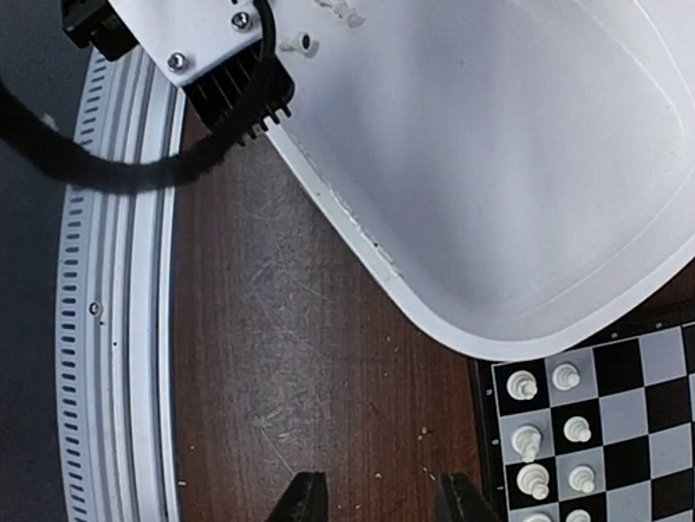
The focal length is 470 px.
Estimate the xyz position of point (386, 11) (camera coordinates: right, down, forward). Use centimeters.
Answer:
(2.8, -19.1, 32.7)

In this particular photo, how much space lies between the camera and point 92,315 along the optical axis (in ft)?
1.15

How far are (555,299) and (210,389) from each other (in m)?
0.24

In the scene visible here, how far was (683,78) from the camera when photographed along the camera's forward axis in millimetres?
242

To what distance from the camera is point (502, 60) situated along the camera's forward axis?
0.990 ft

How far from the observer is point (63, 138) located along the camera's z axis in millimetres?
390

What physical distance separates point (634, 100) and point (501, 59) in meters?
0.10

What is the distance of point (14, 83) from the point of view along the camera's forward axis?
0.43m

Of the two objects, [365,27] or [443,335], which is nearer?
[443,335]

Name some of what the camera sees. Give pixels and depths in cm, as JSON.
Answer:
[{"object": "table strip", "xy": [325, 374], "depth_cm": 30.6}, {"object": "board", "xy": [679, 394], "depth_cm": 23.7}]

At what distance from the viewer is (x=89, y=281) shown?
1.174 feet

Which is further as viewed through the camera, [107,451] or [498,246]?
[107,451]

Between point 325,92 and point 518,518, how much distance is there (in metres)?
0.32

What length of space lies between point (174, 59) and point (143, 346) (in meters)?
0.26

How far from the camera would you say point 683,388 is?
23.7cm

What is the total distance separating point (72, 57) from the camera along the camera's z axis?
40.7 centimetres

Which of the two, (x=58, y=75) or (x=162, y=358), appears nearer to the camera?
(x=162, y=358)

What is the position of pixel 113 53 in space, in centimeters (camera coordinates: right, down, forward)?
(-10.3, -8.9, 17.4)
